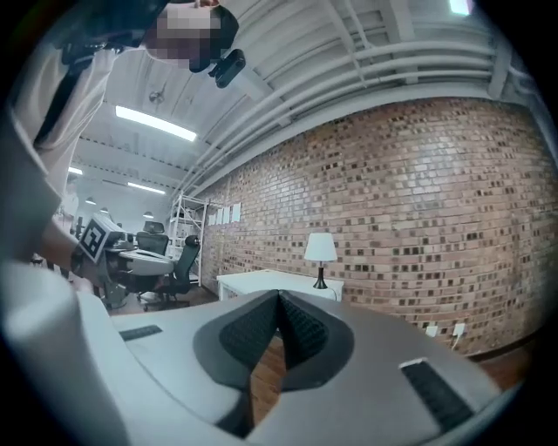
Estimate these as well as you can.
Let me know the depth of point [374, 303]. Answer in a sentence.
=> The camera sees point [374, 303] at a depth of 0.724 m.
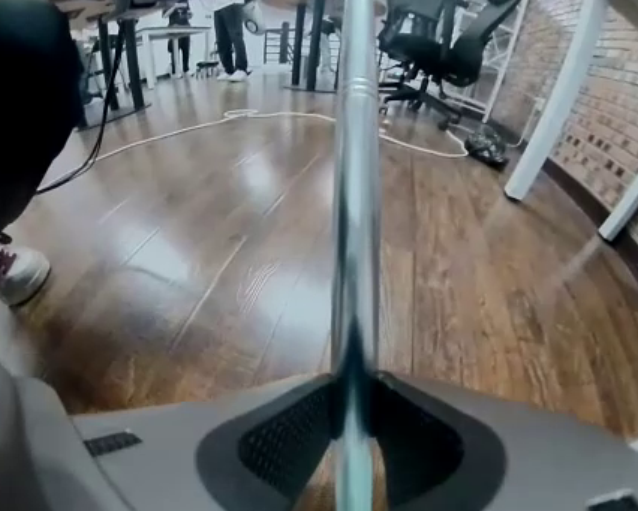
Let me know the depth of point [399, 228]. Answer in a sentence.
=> The camera sees point [399, 228] at a depth of 0.390 m.
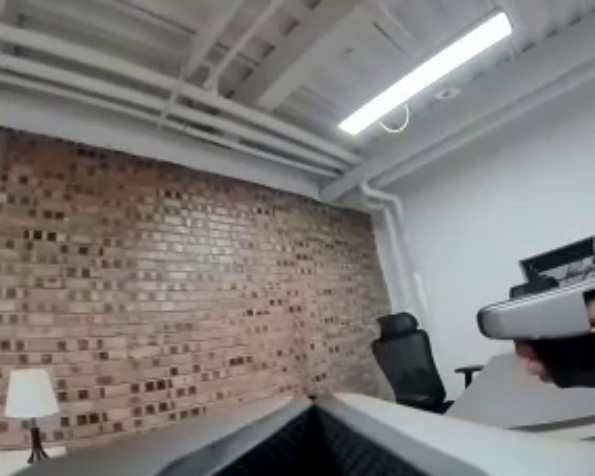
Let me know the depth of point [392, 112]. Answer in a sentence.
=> The camera sees point [392, 112] at a depth of 2.673 m.
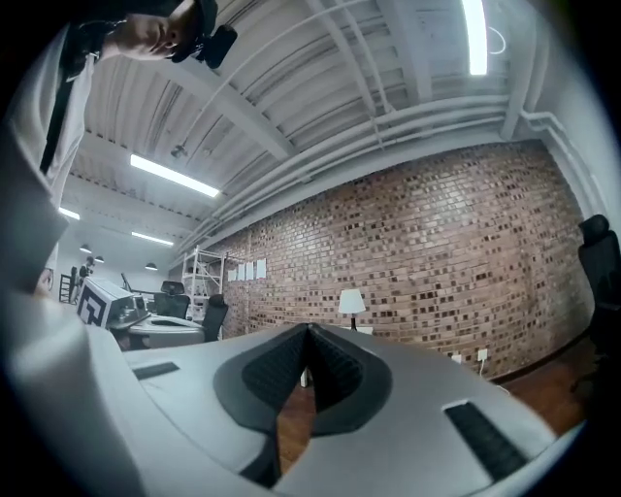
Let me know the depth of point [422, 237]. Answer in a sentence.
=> The camera sees point [422, 237] at a depth of 1.090 m.
